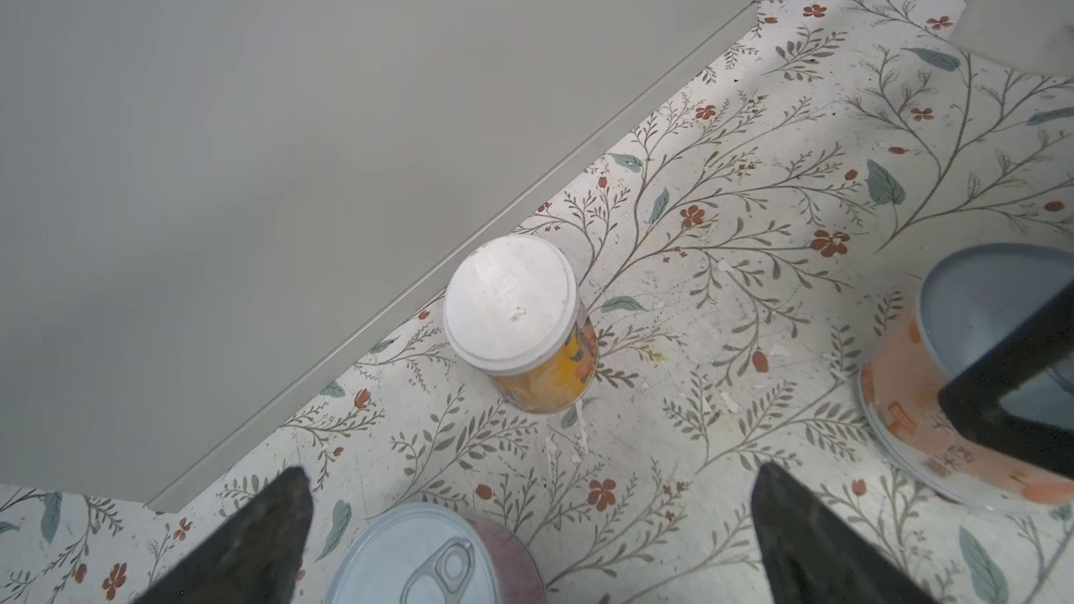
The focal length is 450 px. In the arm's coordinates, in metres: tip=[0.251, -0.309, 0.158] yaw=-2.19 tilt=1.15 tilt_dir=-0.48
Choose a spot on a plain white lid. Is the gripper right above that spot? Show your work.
Plain white lid: at (512, 286)
Spot straight below the gripper: (613, 555)
Offset right in the picture: about -0.026 m
Offset up in the picture: about 0.093 m
Picture right, in the arm's axes = (cos(yaw), sin(yaw)) = (cos(-2.19), sin(-2.19)) = (-0.580, -0.814)
Picture up, in the arm's axes = (-sin(yaw), cos(yaw)) = (0.814, -0.580)
Move = offset right * picture right + offset up * picture up = -0.026 * (-0.580, -0.814) + 0.093 * (0.814, -0.580) = (0.091, -0.033) m
New position = tip + move = (0.251, -0.309) + (0.091, -0.033) = (0.342, -0.342) m
Length of the move = sqrt(0.091^2 + (-0.033)^2) = 0.097 m
Lined up (within 0.02 m)? 0.097 >= 0.02, so no
